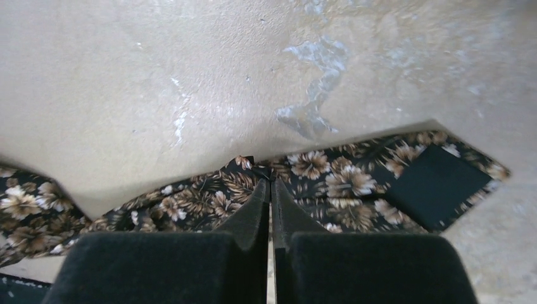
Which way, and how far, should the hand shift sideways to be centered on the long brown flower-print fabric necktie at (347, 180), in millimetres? right by 47 mm
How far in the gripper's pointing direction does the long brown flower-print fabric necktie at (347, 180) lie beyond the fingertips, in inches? roughly 0.5 in
